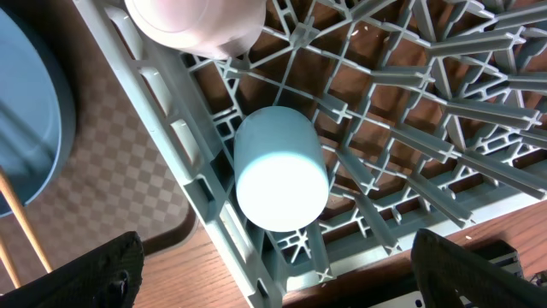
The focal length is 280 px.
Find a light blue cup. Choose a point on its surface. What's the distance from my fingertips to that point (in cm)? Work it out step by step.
Where the fingertips would meet: at (270, 254), depth ≈ 9.5 cm
Light blue cup: at (280, 169), depth ≈ 16.5 cm
Ahead = object depth − fingertip depth = 16.5 − 9.5 = 7.0 cm
Right of the fingertips ≈ 0.6 cm
Down from the fingertips ≈ -2.5 cm
Total distance = √(ahead² + right² + down²) = √(7.0² + 0.6² + (-2.5)²) = 7.5 cm
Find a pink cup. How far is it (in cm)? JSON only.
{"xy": [197, 20], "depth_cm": 14.4}
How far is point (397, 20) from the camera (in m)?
0.233
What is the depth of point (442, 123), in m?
0.249
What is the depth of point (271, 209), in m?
0.171
